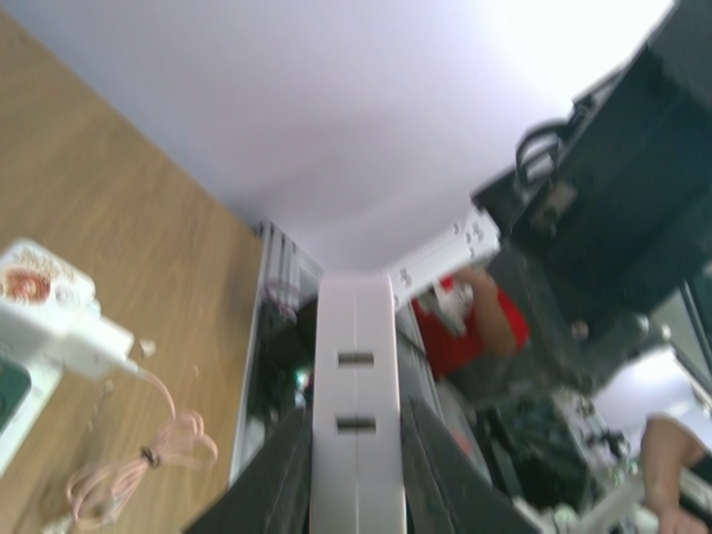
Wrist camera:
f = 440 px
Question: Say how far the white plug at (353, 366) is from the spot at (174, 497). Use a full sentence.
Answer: Going straight from the white plug at (353, 366) to the spot at (174, 497) covers 359 millimeters.

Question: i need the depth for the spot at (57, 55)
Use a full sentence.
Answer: The distance between the lens and the spot at (57, 55) is 600 millimeters.

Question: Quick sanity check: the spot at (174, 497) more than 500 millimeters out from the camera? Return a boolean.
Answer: False

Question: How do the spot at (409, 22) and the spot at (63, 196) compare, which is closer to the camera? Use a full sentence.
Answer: Looking at the spot at (409, 22) and the spot at (63, 196), the camera sits closer to the spot at (63, 196).

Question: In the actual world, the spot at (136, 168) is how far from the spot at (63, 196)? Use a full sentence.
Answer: From the spot at (136, 168) to the spot at (63, 196) it is 140 millimeters.

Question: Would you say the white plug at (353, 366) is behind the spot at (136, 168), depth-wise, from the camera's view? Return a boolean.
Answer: False

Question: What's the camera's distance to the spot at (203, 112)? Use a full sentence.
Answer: The distance between the lens and the spot at (203, 112) is 670 millimeters.

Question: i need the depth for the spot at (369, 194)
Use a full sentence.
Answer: By my estimate, the spot at (369, 194) is 790 millimeters from the camera.

